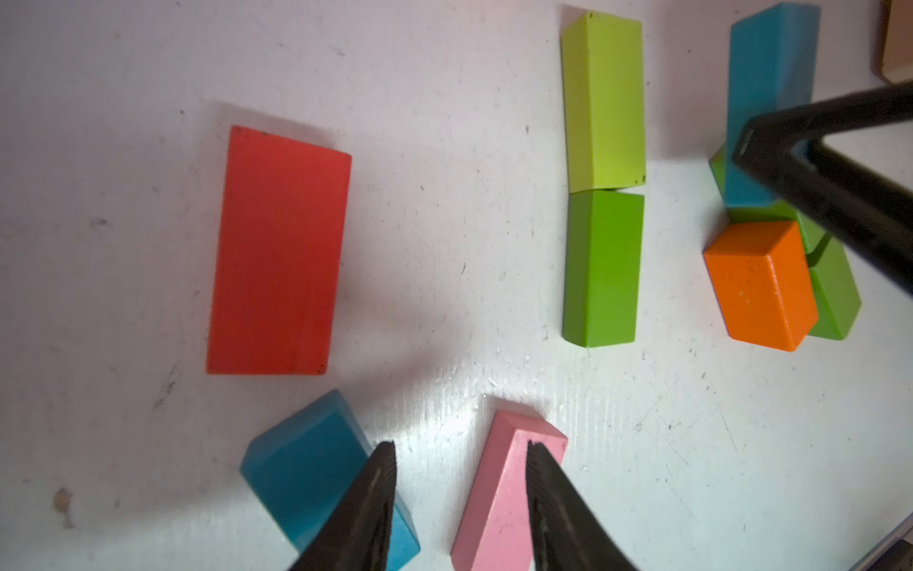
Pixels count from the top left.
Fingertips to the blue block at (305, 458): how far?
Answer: About 4.5 cm from the blue block at (305, 458).
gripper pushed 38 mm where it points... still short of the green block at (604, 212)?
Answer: Yes
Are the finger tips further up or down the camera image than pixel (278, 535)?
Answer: In the camera image, the finger tips appear further up.
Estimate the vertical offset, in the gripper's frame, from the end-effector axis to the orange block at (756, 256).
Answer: The TCP, moving up or down in gripper coordinates to center on the orange block at (756, 256), needs to go 2.8 cm up.
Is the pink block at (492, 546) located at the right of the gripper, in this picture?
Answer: Yes
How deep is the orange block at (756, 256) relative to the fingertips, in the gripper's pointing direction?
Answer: About 8.0 cm, forward only.
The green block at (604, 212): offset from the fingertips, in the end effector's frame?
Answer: In the end effector's own frame, reaching the green block at (604, 212) takes a move of 5.9 cm right, 5.3 cm up and 6.3 cm forward.
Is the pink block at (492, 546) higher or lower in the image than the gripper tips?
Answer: In the image, the pink block at (492, 546) appears lower than the gripper tips.
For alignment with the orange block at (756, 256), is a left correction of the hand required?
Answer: No
